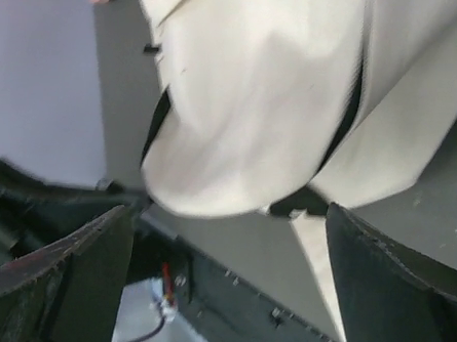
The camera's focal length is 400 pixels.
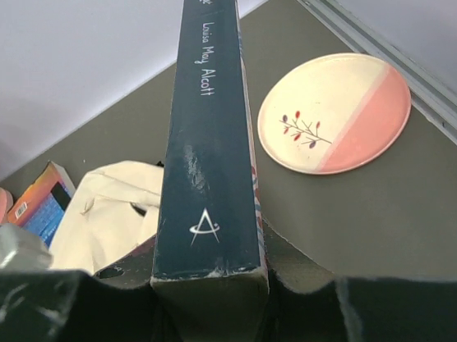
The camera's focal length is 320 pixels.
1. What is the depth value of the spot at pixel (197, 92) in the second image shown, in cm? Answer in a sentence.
It's 9.1 cm away.
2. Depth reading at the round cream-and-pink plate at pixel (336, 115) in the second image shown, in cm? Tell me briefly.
About 45.4 cm.
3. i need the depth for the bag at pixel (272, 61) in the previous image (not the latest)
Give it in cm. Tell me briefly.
Depth: 21.9 cm.
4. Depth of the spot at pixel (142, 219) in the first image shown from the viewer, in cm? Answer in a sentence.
I'd say 64.8 cm.
